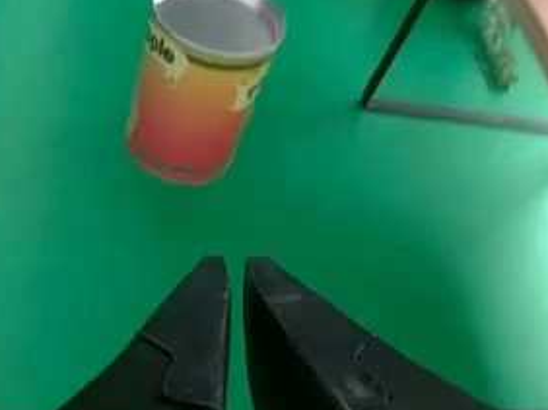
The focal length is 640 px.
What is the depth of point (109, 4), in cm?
45.9
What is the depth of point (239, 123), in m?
0.34
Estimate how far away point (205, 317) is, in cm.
8.1
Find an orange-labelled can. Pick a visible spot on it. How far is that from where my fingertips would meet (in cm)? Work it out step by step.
Where the fingertips would meet: pixel (251, 296), depth ≈ 10.9 cm
Orange-labelled can: pixel (203, 76), depth ≈ 30.4 cm
Ahead = object depth - fingertip depth = 30.4 - 10.9 = 19.5 cm
Right of the fingertips ≈ -0.4 cm
Down from the fingertips ≈ -7.2 cm
Straight-line distance = sqrt(ahead^2 + right^2 + down^2) = sqrt(19.5^2 + (-0.4)^2 + (-7.2)^2) = 20.8 cm
